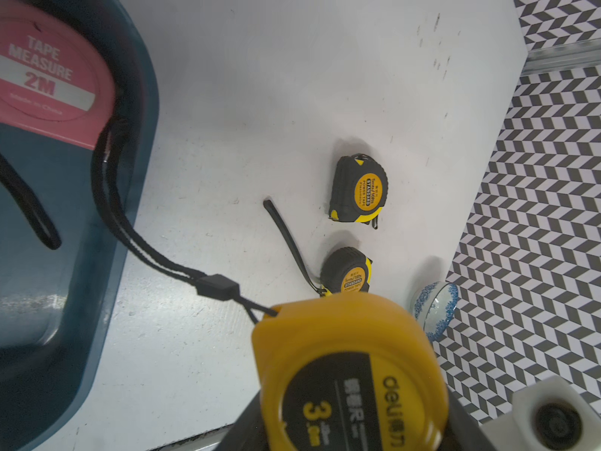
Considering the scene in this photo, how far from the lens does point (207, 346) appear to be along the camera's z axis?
289 mm

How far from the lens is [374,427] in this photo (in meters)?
0.060

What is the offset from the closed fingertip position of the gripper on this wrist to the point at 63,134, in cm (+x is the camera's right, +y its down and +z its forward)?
(-15.0, -10.4, 8.1)

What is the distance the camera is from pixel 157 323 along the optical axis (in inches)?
10.08

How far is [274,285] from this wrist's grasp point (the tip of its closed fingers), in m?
0.231

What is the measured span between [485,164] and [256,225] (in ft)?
1.958

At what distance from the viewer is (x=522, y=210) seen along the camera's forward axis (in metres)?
0.524

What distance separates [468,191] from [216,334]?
0.608m

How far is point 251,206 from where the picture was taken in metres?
0.277

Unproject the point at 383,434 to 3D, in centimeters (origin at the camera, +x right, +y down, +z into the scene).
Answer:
(2.1, 4.9, 5.9)

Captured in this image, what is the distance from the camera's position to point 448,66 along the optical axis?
1.324 feet

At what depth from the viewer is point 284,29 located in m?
0.252

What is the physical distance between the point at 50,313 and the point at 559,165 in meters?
0.810

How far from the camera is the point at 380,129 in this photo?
0.352 m

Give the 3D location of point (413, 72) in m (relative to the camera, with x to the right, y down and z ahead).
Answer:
(0.169, -0.211, 0.361)

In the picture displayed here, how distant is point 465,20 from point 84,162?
1.763 ft

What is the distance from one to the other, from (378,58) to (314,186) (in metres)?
0.175

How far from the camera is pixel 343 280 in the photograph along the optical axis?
1.103 feet

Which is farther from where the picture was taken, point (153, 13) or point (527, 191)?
point (527, 191)

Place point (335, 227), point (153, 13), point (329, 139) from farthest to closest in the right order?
point (335, 227) > point (329, 139) > point (153, 13)

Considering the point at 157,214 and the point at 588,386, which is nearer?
the point at 157,214

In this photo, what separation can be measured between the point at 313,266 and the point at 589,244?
0.566m

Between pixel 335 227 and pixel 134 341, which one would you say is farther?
pixel 335 227

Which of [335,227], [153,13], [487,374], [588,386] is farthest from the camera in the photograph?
[487,374]

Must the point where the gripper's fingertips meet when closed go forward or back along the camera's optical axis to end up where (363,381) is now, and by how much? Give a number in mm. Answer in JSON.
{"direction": "back", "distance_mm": 29}

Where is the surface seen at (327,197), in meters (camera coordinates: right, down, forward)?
(0.039, -0.033, 0.330)

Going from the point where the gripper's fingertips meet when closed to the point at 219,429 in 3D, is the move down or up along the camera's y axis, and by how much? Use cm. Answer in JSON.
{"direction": "down", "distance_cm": 18.9}
